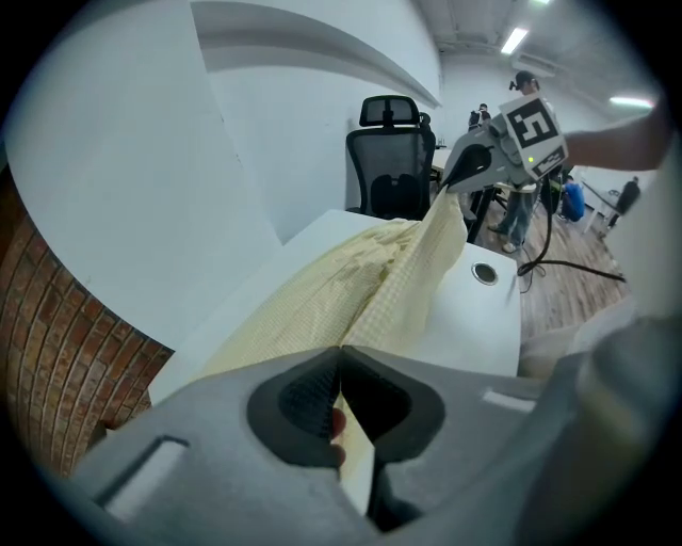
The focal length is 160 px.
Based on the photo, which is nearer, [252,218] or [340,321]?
[340,321]

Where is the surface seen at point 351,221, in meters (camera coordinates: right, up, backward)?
(0.036, 0.150, -0.493)

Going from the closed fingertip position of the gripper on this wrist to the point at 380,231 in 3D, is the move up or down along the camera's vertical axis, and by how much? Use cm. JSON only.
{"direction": "up", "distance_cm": 15.0}

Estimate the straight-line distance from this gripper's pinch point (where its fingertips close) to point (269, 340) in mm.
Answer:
222

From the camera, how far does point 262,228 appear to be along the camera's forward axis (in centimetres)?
39.5

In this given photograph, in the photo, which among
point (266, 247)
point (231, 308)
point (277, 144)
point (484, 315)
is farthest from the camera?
point (277, 144)

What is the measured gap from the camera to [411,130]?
722mm

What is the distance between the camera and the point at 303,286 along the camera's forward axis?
0.338m

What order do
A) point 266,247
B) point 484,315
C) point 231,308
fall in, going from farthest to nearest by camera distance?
1. point 266,247
2. point 231,308
3. point 484,315

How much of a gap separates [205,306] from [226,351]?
0.452ft

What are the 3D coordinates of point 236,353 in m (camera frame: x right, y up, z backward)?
(-0.199, -0.163, -0.257)

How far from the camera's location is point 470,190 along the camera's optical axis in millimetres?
188

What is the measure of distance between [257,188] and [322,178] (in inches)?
14.56

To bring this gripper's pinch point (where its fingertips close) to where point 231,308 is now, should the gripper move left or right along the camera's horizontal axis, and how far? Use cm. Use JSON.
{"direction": "left", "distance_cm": 26.5}

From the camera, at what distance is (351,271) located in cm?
33.6

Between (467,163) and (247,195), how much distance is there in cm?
44.2

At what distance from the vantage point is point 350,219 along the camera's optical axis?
19.80 inches

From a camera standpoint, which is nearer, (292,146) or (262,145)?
(262,145)

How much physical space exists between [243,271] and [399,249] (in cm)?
39.7

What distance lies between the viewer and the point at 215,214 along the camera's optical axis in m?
0.286

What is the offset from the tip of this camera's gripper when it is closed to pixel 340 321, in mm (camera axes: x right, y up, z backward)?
(-7, -37, -157)

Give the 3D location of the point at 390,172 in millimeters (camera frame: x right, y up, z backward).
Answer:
(310, 590, -869)

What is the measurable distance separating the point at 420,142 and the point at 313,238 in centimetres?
91.2

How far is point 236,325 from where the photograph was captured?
30.2 cm

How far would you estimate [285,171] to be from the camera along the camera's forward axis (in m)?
0.575

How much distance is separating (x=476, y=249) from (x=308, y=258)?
426 millimetres

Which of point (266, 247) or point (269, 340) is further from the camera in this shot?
point (266, 247)
